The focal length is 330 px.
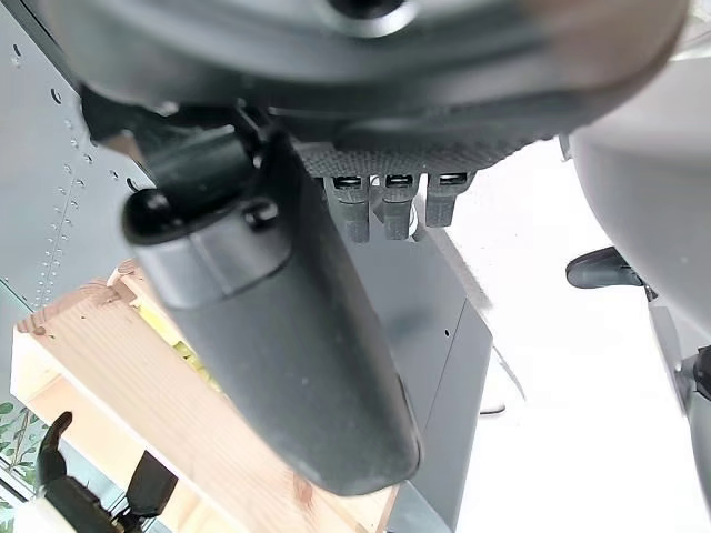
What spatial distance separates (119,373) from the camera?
0.878ft

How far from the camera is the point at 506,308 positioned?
684 mm

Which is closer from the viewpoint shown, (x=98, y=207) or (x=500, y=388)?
(x=98, y=207)

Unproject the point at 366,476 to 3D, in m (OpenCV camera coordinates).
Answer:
(0.004, 0.055, 0.091)

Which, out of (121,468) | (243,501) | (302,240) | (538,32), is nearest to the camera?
(538,32)

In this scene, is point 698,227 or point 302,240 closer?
point 302,240

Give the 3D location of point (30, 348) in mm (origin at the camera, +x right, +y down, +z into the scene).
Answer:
(-238, 54, 247)

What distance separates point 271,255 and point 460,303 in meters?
0.661

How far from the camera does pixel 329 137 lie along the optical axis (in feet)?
0.213

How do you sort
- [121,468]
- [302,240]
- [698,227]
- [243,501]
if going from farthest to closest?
1. [121,468]
2. [243,501]
3. [698,227]
4. [302,240]

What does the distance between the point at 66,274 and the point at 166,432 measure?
344mm

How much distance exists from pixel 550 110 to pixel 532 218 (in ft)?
1.946

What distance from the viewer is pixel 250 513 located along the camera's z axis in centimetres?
29.4

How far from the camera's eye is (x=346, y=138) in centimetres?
6.5

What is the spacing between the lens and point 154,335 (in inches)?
11.48

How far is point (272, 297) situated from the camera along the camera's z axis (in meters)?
0.062

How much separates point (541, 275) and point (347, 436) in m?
0.645

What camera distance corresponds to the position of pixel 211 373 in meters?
0.074

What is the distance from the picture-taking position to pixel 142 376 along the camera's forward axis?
0.277m

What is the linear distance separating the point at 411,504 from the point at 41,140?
57.7cm

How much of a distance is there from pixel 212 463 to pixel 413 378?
0.946 feet

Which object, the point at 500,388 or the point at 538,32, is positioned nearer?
the point at 538,32

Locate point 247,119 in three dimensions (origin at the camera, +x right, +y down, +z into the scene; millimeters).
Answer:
(-17, -26, 56)
